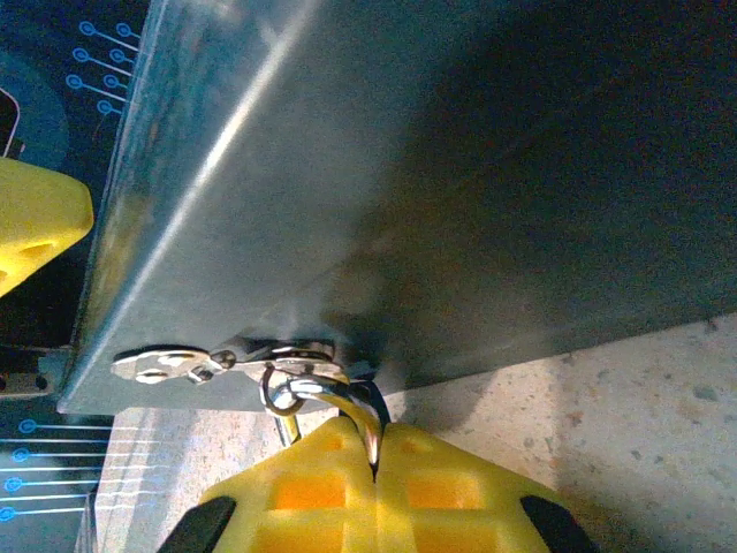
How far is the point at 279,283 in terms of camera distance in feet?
0.21

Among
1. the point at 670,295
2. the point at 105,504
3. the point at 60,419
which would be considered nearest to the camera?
the point at 670,295

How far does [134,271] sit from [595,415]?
0.08 meters

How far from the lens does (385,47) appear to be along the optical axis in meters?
0.03

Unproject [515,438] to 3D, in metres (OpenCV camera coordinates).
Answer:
(0.029, 0.031, 0.089)

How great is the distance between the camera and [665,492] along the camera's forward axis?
67 millimetres

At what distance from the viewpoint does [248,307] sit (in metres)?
0.07

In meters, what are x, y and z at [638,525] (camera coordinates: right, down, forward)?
(0.041, 0.038, 0.069)

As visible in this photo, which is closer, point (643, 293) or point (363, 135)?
point (363, 135)

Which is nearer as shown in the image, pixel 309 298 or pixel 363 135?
pixel 363 135

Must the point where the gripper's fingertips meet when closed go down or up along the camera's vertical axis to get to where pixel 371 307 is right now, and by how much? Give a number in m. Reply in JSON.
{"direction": "up", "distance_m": 0.031}

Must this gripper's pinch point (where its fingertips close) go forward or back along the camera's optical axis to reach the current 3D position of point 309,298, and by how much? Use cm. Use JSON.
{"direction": "back", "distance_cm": 2.4}

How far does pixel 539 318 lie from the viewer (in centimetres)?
7.2

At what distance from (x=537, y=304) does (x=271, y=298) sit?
0.132 ft

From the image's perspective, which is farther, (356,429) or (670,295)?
(356,429)

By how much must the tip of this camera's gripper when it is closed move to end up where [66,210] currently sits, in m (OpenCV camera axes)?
(-0.077, -0.052, 0.018)

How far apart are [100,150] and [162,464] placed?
477 millimetres

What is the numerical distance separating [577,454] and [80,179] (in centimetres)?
68.5

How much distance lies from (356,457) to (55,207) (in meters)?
0.10

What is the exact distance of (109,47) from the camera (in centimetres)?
60.5

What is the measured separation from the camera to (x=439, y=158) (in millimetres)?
42

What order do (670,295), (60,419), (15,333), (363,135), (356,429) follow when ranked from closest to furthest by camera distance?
(363,135), (670,295), (356,429), (15,333), (60,419)

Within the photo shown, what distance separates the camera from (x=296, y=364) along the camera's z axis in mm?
87

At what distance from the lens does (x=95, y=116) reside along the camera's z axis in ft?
1.97

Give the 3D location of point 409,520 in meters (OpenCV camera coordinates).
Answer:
(0.005, 0.031, 0.059)

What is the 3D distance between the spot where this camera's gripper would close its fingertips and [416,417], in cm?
2.3

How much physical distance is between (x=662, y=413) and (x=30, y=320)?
0.719ft
